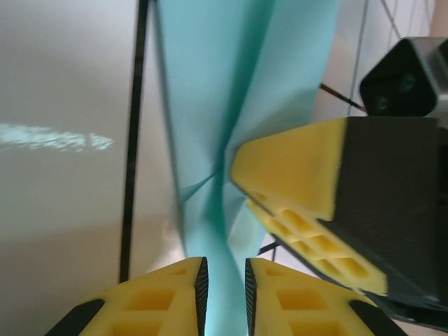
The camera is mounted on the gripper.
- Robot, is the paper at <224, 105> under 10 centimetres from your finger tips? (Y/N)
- Y
